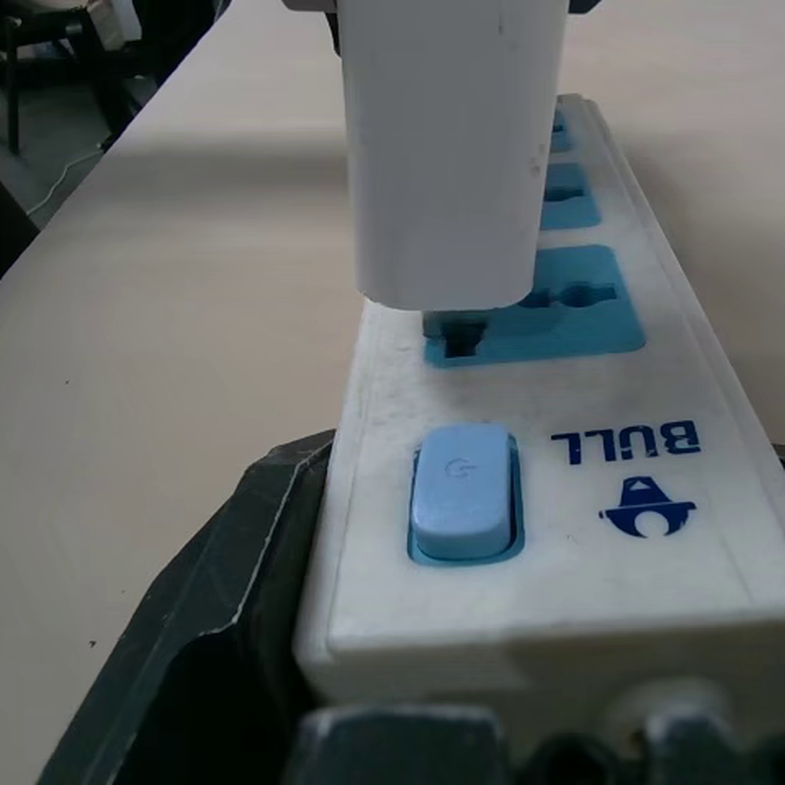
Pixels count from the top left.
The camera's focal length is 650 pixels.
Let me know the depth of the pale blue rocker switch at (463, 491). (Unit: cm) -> About 7.0 cm.
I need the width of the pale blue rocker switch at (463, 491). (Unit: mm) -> 11 mm wide.
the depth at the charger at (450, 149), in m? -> Approximately 0.070 m.
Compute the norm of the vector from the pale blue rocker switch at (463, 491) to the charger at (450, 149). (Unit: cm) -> It comes to 3.7 cm.
